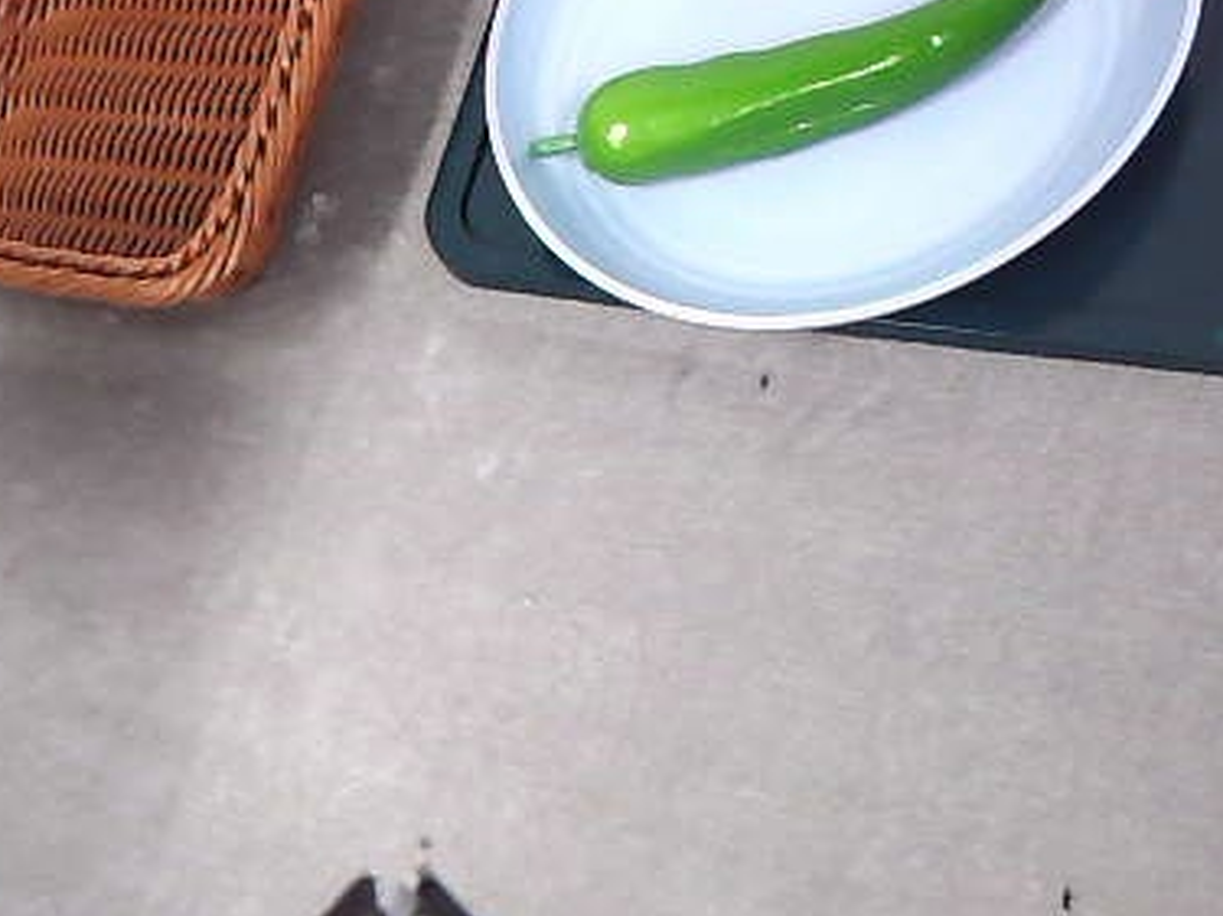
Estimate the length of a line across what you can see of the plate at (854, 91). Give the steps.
Real size: about 19.1 cm
Endpoints: (487, 91), (1172, 91)
Size in the image = 1172 - 487 = 685 px
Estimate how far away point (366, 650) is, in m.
0.456
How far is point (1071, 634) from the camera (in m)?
0.382
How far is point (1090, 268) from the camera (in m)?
0.404
